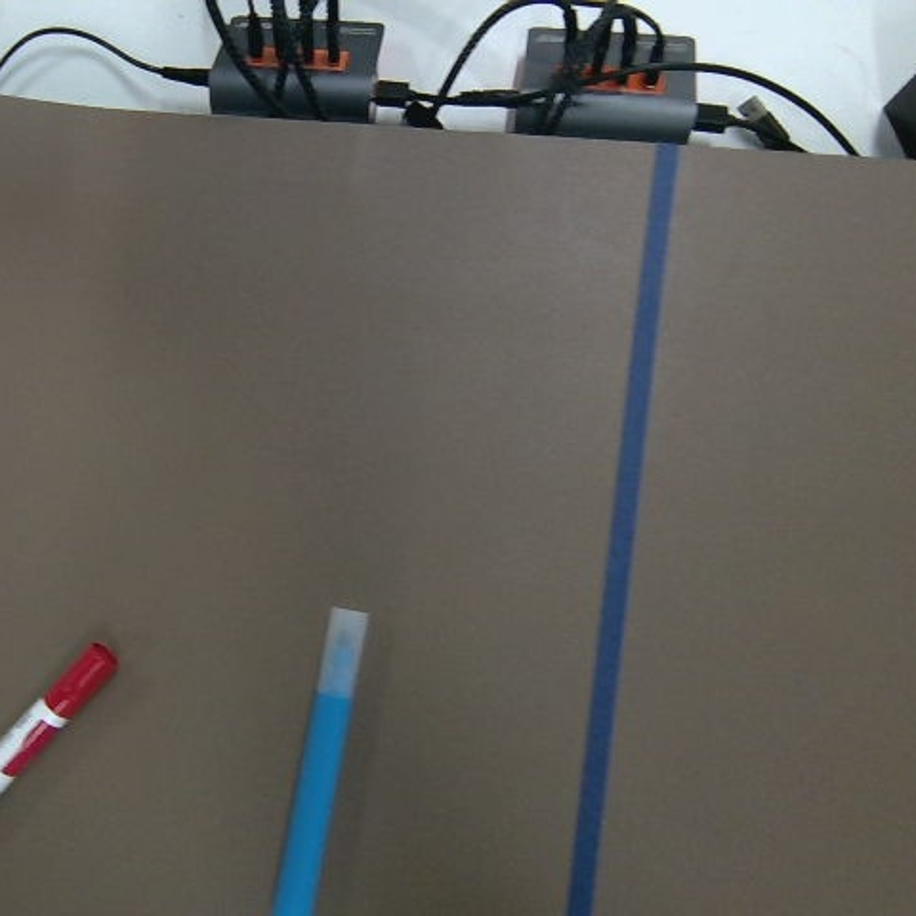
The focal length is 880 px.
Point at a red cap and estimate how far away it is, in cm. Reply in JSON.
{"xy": [94, 666], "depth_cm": 37.3}
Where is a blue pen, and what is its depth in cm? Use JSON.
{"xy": [298, 886], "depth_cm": 35.3}
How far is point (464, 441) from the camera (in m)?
0.384
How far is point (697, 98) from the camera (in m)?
0.488
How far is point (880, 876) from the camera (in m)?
0.343
